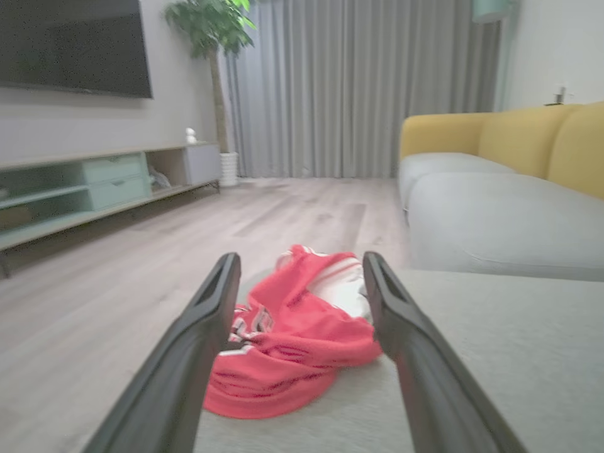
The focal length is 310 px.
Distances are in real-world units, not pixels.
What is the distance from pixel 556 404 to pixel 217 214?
7.491 ft

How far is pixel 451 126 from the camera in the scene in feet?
8.575

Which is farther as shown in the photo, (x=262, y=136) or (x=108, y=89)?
(x=262, y=136)

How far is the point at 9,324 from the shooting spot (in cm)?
100.4

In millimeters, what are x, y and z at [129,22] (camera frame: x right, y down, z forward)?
(-1256, -1488, 2227)

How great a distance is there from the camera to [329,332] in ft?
0.882

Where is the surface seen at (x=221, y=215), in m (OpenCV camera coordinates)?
(-0.598, -0.082, 2.295)

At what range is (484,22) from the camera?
2.798 m

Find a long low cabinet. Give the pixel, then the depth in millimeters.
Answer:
[55,188], 1725 millimeters

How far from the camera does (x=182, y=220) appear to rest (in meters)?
2.193

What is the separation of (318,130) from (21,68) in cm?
277.9

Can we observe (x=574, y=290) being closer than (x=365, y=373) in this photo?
No

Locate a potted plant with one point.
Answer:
(209,25)

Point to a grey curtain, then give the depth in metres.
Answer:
(364, 88), 3.505 metres

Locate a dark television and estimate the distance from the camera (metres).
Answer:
(55, 43), 1.722 metres

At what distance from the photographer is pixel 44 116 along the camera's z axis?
1778mm

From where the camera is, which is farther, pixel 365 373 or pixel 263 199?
pixel 263 199

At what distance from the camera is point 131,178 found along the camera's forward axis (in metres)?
2.033

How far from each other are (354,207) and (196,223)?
1167 mm

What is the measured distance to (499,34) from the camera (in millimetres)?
3068

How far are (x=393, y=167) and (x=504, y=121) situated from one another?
64.71 inches
